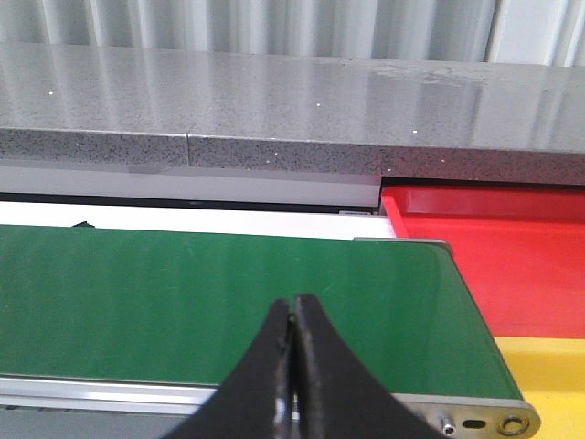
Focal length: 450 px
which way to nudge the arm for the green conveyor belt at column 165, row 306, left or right left
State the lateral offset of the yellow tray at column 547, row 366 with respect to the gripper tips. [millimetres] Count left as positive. -174
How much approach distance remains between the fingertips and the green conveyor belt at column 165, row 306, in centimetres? 14.6
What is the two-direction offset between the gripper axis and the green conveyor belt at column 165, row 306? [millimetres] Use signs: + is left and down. 82, 86
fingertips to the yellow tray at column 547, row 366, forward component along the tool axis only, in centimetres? 16.0
